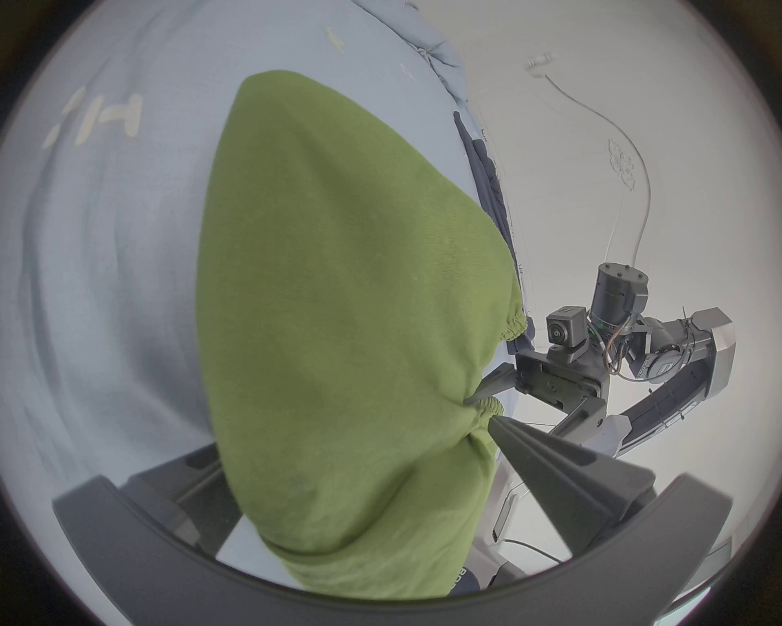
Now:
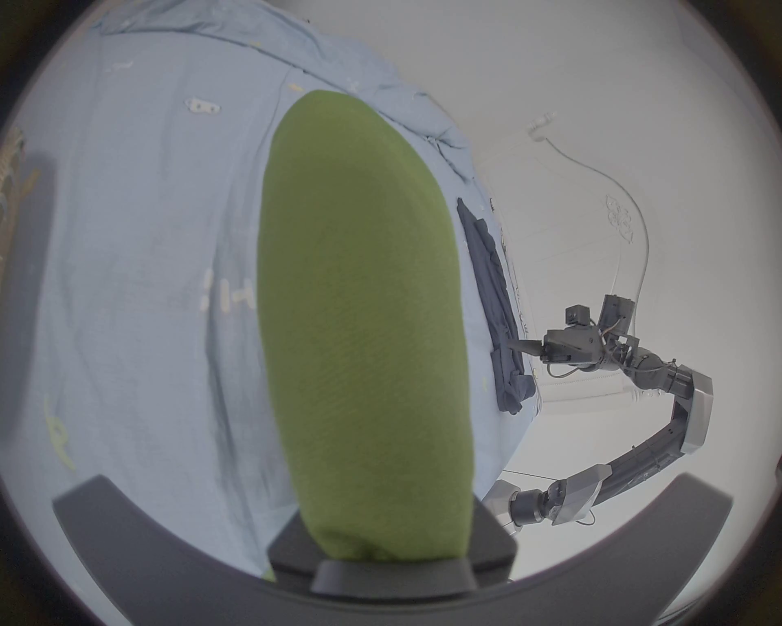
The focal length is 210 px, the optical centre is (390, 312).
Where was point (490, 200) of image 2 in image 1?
[482, 131]
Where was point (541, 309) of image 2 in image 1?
[537, 249]
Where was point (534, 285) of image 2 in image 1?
[529, 224]
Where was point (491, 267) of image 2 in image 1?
[491, 192]
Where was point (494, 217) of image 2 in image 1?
[486, 149]
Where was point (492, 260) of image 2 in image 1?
[491, 186]
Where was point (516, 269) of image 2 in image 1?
[510, 205]
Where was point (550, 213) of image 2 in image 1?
[548, 150]
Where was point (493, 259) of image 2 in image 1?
[493, 185]
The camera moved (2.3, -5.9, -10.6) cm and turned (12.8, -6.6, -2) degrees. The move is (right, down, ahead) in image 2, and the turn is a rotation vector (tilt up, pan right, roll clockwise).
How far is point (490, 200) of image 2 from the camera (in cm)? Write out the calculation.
Same point in image 1: (482, 131)
Lens distortion: too large to triangulate
Estimated depth ≈ 96.9 cm
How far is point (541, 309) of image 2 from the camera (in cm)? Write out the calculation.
Same point in image 1: (537, 249)
Lens distortion: too large to triangulate
Estimated depth ≈ 78.2 cm
